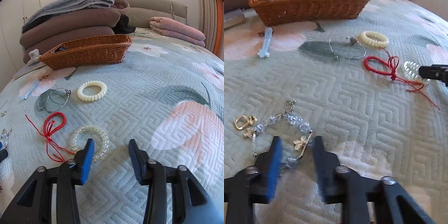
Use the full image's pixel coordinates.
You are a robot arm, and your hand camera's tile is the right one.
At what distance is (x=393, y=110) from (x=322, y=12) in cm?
26.8

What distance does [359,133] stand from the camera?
0.448 feet

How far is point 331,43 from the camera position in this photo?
0.762 ft

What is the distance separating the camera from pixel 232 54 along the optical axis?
193 mm

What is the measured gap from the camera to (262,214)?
8.2 centimetres

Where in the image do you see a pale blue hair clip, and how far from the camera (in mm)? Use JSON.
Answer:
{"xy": [266, 43], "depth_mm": 202}

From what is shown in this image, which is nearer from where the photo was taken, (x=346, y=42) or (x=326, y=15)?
(x=346, y=42)

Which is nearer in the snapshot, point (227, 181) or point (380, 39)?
point (227, 181)

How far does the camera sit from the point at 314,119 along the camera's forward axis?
0.459 feet

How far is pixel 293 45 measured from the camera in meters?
0.220

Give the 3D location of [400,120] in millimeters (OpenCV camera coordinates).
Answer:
(69, 9, 152)

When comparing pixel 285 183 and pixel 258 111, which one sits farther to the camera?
pixel 258 111

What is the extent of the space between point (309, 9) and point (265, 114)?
0.254 metres

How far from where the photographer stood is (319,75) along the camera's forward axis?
177 millimetres

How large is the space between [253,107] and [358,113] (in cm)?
10.6

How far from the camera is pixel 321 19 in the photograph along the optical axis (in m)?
0.307

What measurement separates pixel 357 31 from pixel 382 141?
0.763 feet

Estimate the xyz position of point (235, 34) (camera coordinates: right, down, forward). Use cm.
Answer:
(-20.9, -17.1, 24.7)
